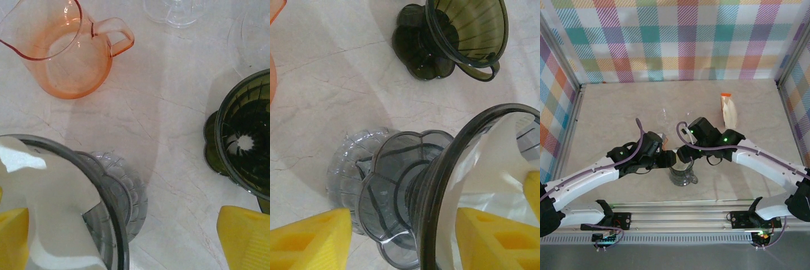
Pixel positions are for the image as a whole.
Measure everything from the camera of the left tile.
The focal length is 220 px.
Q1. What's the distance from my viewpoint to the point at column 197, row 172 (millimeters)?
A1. I'd say 255mm.

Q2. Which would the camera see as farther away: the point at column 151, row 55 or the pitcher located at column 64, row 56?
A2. I'd go with the point at column 151, row 55.

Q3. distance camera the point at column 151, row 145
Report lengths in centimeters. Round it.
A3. It's about 26cm away.

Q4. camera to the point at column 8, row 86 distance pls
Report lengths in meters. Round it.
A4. The point at column 8, row 86 sits about 0.29m away.

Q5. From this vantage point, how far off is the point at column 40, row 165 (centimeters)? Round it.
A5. 9cm, roughly.

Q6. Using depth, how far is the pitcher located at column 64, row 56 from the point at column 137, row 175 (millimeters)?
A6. Around 150mm.

